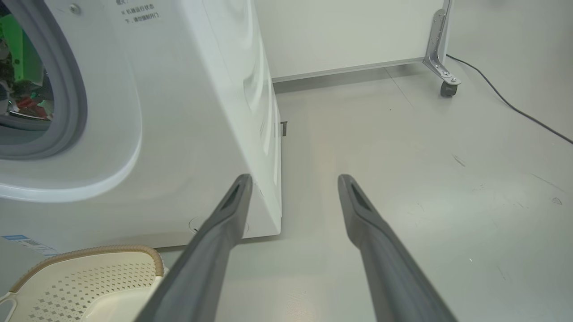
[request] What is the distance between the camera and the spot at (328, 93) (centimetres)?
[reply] 79.7
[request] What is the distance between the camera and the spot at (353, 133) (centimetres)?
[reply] 63.8
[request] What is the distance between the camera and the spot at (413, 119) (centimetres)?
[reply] 64.3
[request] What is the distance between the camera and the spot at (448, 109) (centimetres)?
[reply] 64.6
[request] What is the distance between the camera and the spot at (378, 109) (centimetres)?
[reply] 69.7
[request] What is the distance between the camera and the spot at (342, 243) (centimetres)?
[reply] 42.9
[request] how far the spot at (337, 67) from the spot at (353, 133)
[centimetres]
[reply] 27.2
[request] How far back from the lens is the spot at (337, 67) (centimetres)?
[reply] 75.0
